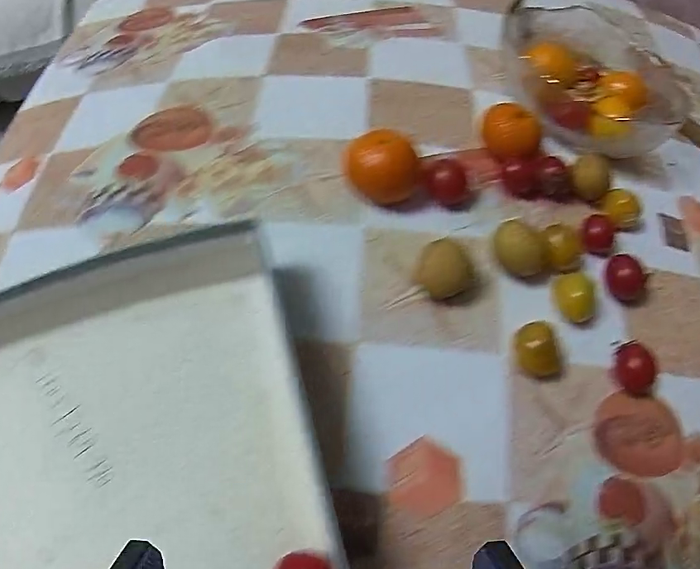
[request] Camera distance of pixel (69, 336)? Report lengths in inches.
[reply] 8.4 inches
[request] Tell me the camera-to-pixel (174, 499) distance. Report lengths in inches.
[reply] 6.9 inches
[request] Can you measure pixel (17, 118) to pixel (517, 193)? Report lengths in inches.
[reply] 13.7 inches
